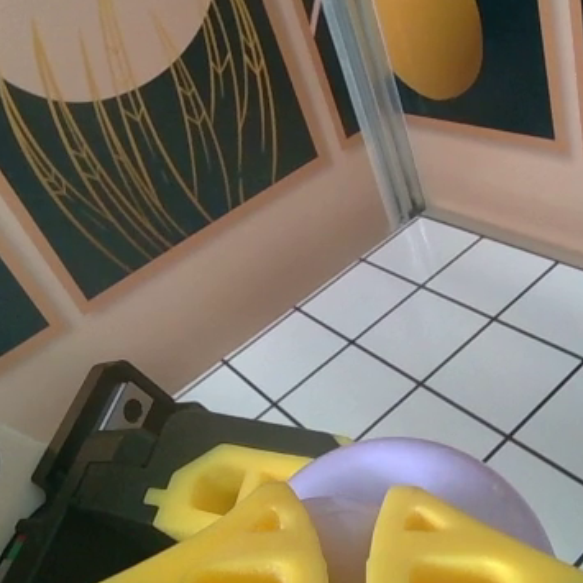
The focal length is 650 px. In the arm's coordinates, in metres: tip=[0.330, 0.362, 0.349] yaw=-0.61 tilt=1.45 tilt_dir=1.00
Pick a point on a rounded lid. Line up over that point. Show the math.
Rounded lid: pixel (459, 483)
Where the gripper would land: below the image
Offset right in the image ≈ 0.017 m
Offset up in the image ≈ 0.008 m
Image right, in the arm's axes = (cos(yaw), sin(yaw)) = (cos(-0.61), sin(-0.61)) = (0.820, -0.573)
Image up, in the arm's axes = (-sin(yaw), cos(yaw)) = (0.573, 0.820)
Move = offset right * image right + offset up * image up = 0.017 * (0.820, -0.573) + 0.008 * (0.573, 0.820) = (0.019, -0.003) m
Goal = tip + move = (0.330, 0.362) + (0.019, -0.003) = (0.349, 0.359) m
Distance to move = sqrt(0.019^2 + (-0.003)^2) = 0.019 m
Lined up before the move (within 0.02 m)? 0.019 < 0.02, so yes
